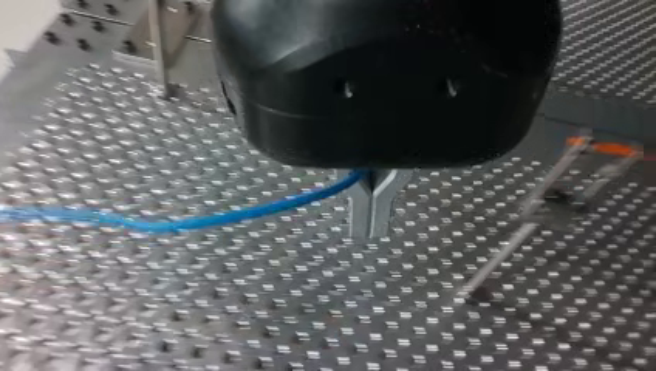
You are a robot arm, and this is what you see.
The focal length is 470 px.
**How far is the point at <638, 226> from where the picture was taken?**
About 42.6 cm from the camera.

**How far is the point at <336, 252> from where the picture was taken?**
About 35.6 cm from the camera.

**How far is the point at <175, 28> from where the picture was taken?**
About 47.1 cm from the camera.

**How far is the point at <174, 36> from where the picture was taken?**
About 46.3 cm from the camera.

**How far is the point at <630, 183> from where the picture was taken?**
About 45.8 cm from the camera.

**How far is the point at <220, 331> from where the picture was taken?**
About 30.6 cm from the camera.

